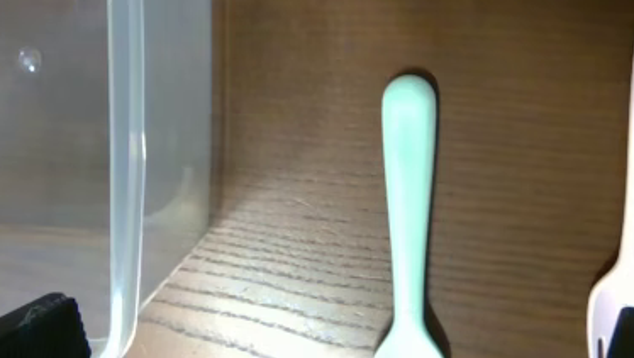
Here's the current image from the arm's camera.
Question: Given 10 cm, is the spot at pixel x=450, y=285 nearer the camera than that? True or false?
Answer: False.

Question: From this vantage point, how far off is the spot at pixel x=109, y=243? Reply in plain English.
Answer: 26.3 cm.

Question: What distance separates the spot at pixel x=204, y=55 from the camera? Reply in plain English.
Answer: Depth: 24.0 cm.

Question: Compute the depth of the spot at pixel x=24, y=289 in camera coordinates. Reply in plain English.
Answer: The depth is 27.4 cm.

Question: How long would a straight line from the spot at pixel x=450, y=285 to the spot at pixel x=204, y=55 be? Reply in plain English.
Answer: It's about 14.7 cm.

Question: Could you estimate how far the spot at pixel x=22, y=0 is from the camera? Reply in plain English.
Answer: Close to 24.8 cm.

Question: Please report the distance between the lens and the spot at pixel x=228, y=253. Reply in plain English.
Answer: Close to 25.5 cm.

